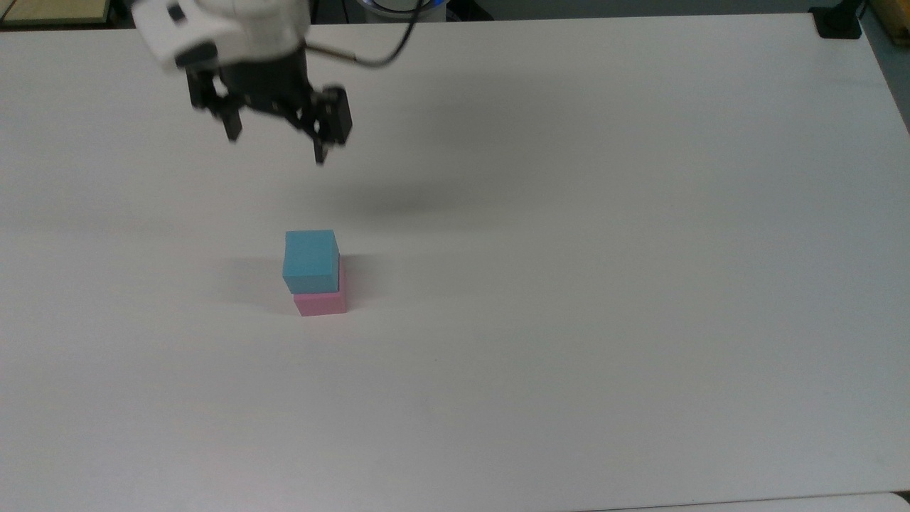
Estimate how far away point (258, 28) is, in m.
0.470
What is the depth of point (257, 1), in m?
0.451
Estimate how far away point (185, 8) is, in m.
0.463
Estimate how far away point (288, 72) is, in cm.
53.3
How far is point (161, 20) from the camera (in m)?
0.463
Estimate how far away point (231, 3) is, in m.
0.449
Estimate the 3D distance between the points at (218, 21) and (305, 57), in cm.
10.1
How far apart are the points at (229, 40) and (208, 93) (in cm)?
16.2
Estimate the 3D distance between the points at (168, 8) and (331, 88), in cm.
15.3
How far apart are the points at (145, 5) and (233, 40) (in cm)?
6.9
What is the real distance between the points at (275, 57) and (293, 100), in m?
0.067
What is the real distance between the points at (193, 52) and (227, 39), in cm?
2.7
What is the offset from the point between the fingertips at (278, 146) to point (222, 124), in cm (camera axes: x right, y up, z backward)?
-5.0, 1.8, 2.4
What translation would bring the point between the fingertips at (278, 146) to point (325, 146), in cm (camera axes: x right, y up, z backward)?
5.6, -0.5, 3.0
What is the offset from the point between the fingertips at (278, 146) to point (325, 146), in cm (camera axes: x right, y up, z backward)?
5.6, -0.6, 3.0
